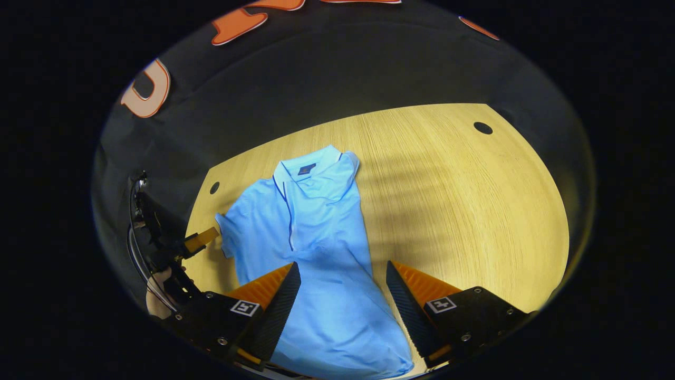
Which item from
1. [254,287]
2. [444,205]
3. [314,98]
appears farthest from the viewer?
[314,98]

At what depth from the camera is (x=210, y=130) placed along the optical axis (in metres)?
0.362

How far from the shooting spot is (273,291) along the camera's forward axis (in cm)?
9.1

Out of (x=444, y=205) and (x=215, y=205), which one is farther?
(x=215, y=205)

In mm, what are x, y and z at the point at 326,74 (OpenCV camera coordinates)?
(-28, -307, 290)

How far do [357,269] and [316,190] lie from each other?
0.168 metres

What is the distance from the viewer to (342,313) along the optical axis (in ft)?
0.610

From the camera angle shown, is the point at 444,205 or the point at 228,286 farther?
the point at 228,286

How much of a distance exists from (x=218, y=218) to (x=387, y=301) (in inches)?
18.34

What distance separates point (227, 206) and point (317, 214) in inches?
12.37

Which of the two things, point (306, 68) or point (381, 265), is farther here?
point (306, 68)

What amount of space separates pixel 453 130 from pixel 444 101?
0.154 meters

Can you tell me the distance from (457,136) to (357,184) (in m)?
0.267

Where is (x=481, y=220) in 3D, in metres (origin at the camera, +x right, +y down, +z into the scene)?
(0.227, 0.048, 0.192)

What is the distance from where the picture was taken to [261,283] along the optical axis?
100mm

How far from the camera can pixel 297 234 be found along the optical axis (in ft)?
0.900

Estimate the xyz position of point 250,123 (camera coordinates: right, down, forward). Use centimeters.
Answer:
(-25.4, -23.0, 39.8)

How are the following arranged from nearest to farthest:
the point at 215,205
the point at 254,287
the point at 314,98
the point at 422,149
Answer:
the point at 254,287 < the point at 422,149 < the point at 314,98 < the point at 215,205

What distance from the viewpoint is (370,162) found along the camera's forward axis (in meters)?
0.328

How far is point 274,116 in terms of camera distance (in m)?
0.402

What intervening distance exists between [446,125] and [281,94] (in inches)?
16.27

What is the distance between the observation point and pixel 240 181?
1.471 ft

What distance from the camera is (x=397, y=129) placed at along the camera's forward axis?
35.9 centimetres
